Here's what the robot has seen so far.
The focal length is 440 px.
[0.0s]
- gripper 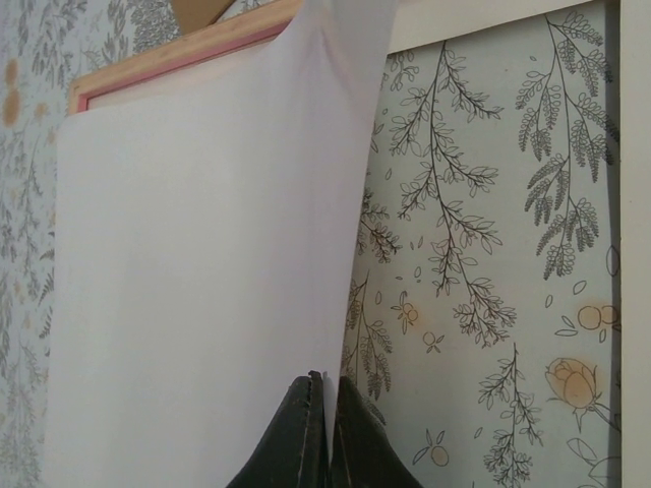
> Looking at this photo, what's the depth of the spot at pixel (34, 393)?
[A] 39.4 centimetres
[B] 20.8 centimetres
[A]
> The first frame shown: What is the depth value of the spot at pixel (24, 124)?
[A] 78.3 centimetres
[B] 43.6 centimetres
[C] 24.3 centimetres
[B]
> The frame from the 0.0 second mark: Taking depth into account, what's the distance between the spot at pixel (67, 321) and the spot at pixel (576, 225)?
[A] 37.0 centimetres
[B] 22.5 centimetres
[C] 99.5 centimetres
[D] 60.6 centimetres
[A]
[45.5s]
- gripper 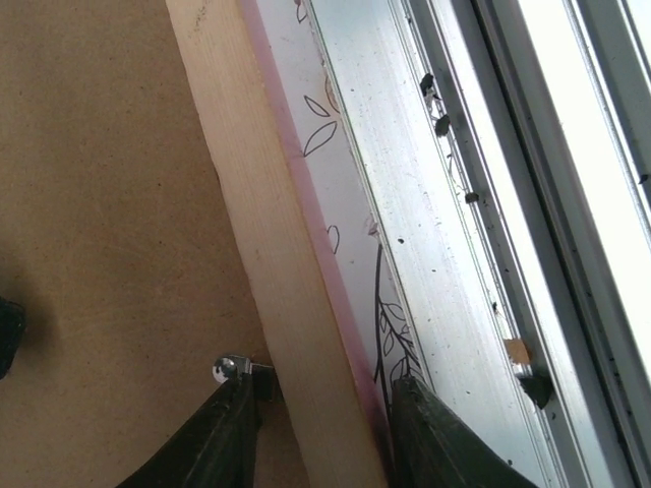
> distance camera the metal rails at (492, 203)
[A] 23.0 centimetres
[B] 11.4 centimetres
[B]
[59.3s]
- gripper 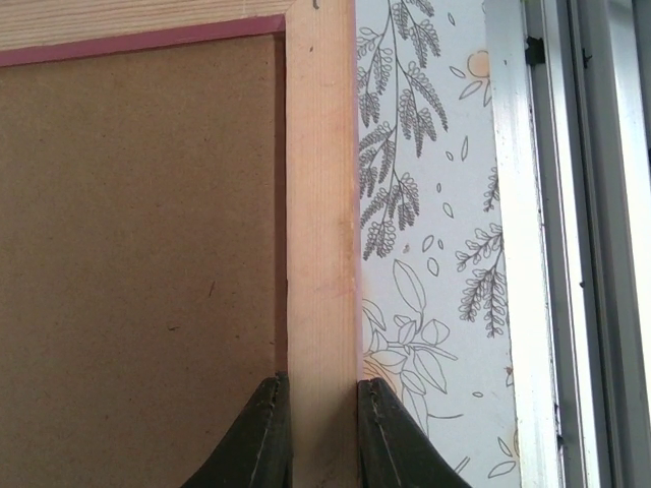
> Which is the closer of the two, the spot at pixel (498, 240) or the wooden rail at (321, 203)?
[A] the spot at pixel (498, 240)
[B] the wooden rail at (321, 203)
[B]
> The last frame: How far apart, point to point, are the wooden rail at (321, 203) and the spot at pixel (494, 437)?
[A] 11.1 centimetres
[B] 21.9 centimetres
[A]
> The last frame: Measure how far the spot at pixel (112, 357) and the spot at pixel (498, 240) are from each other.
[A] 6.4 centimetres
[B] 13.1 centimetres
[B]
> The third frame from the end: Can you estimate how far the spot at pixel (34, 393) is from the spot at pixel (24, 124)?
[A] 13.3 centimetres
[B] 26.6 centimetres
[B]
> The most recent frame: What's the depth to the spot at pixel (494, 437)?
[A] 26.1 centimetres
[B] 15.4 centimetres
[B]
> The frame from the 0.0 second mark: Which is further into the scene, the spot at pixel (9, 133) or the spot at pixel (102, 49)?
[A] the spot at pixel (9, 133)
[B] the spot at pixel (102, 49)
[A]
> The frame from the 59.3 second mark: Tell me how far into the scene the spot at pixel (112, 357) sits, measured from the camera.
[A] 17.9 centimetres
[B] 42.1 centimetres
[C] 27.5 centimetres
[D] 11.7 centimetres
[D]
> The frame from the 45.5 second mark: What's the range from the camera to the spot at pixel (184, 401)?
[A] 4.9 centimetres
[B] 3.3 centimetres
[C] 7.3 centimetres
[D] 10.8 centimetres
[D]
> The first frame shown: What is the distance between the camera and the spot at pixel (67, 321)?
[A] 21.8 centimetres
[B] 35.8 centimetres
[B]
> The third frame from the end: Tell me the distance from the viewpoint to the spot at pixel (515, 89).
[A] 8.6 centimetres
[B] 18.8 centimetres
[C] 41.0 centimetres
[B]
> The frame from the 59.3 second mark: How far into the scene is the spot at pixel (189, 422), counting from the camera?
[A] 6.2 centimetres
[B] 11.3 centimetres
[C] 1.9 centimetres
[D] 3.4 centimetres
[B]
